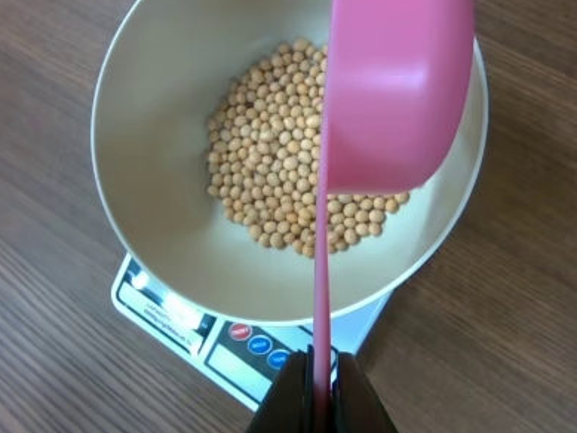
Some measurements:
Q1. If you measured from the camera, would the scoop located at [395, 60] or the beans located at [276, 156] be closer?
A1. scoop

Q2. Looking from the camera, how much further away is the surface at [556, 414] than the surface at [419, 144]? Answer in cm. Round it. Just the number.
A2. 14

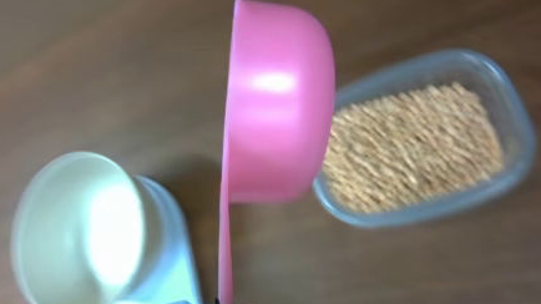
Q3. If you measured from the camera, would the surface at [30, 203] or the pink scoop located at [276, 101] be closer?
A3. pink scoop located at [276, 101]

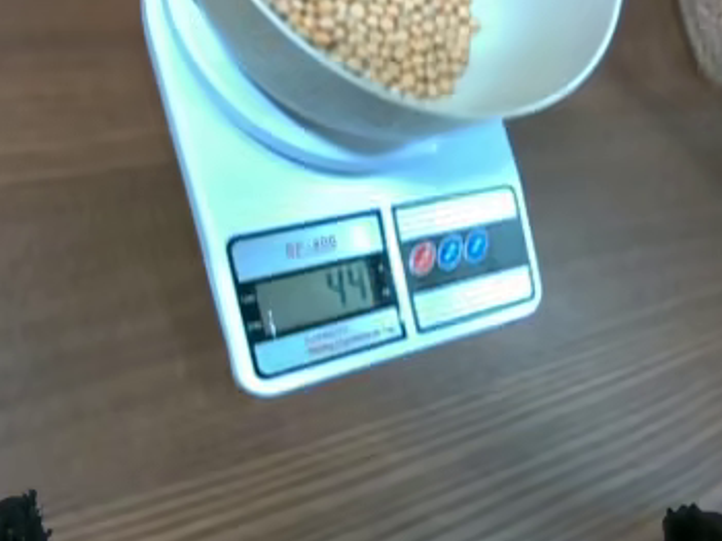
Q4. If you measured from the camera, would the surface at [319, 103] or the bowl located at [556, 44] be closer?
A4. surface at [319, 103]

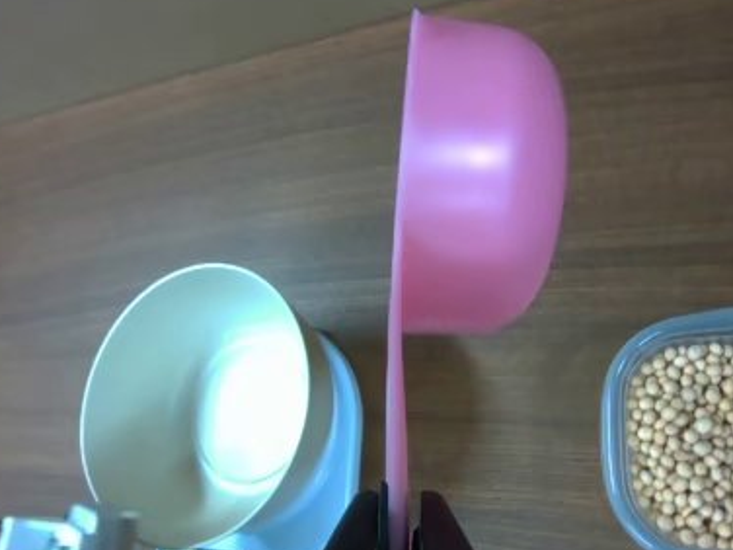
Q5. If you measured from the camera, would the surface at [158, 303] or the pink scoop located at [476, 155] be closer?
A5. pink scoop located at [476, 155]

